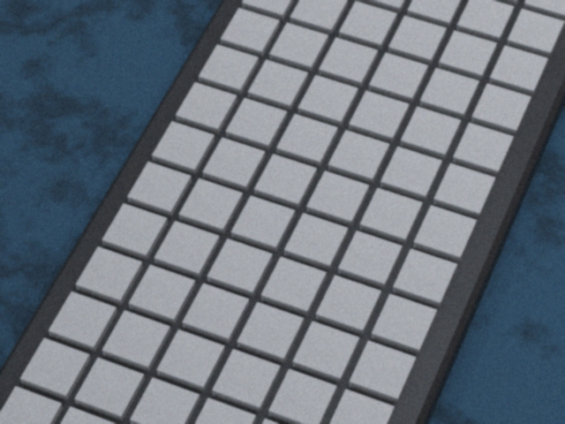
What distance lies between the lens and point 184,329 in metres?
0.555

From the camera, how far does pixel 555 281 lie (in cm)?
58.0

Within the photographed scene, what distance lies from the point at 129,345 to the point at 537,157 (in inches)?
6.13

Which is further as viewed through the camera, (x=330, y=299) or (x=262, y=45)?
(x=262, y=45)

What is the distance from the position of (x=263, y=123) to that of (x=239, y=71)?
0.083ft

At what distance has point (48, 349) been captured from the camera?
0.549 m

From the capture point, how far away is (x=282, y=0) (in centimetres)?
63.4

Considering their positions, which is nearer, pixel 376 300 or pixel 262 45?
pixel 376 300

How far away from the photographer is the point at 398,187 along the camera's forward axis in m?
0.584

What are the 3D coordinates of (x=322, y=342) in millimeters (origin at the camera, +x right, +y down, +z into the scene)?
(13, 41, 548)

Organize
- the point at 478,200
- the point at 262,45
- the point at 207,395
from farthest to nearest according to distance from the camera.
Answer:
the point at 262,45 → the point at 478,200 → the point at 207,395

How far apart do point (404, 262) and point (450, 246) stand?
0.054ft

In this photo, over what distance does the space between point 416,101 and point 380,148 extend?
1.07 inches

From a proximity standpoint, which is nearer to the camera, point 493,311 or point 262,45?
point 493,311

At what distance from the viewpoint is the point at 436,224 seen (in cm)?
57.4

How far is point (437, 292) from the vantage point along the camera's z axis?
21.98 inches

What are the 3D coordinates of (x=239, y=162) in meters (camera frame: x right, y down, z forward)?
(-0.014, -0.017, 0.591)

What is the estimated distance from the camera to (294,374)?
54.2cm

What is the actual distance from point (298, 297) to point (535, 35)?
0.139 m

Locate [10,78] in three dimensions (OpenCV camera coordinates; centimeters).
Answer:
(-10.0, -4.9, 63.7)

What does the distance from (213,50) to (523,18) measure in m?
0.112

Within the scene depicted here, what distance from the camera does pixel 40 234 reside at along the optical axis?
23.45 inches

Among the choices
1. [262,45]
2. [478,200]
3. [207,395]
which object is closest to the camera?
[207,395]
